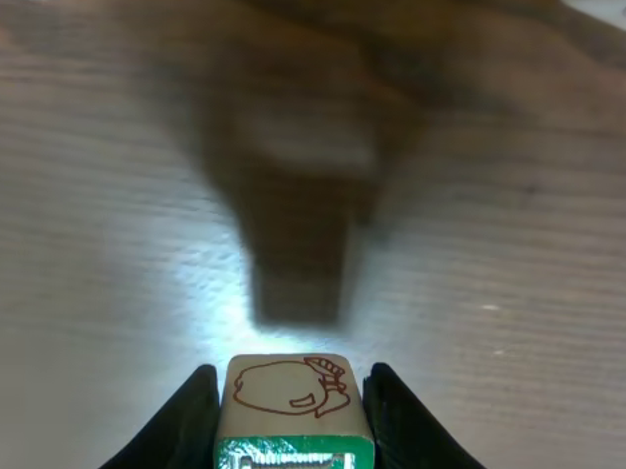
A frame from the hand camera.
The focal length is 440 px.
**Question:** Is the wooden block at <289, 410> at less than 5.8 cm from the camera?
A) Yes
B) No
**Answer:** B)

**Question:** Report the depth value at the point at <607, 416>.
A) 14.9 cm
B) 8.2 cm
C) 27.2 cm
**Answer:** A)

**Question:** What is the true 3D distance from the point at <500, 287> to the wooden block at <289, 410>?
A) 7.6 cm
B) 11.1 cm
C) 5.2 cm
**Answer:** A)

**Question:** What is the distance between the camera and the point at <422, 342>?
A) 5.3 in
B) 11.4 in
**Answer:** A)

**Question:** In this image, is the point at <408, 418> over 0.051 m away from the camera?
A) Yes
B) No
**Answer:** A)

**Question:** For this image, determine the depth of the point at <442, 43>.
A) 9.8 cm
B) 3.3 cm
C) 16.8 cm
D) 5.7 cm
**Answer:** A)

